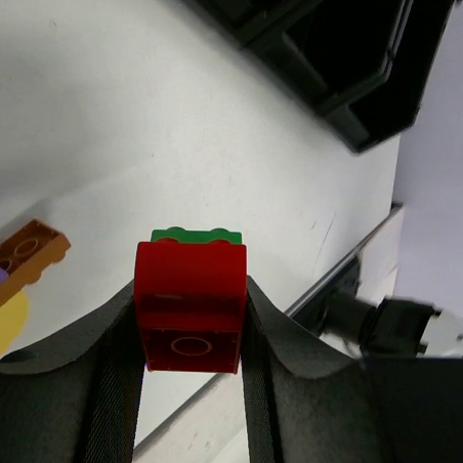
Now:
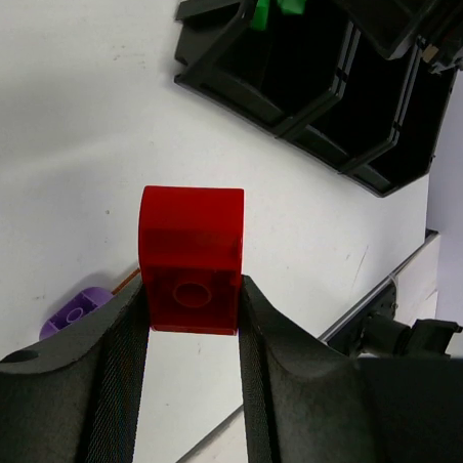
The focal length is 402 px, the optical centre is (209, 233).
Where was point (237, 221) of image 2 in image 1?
moved
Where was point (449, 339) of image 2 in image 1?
[424, 324]
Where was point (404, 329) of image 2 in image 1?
[369, 309]
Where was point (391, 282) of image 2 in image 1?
[355, 257]
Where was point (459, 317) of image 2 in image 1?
[417, 295]
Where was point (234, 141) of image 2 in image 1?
[182, 50]
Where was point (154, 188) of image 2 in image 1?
moved
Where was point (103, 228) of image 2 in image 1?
out of view
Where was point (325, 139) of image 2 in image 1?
[303, 62]
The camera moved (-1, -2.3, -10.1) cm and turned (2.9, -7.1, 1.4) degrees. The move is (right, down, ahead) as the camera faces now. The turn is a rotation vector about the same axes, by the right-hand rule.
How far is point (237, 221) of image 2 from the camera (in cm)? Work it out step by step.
In image 1: it moved, so can't triangulate
Estimated depth ≈ 11.9 cm
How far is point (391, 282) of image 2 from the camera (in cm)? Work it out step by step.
In image 1: (355, 257)
Lens distortion: small
Without the rotation = (355, 257) rotated by (-2.9, 7.1, -1.4) degrees = (416, 275)
Disparity in x = 416 - 391 = 25 px
Pixels from centre = 416 - 209 = 207 px
Depth = (focal length · move right - pixels from centre · move ahead) / disparity = (402 · (-1) - 207 · (-10.1)) / 25 = (-402 - (-2090.7)) / 25 = 1688.7 / 25 = 67.5 cm
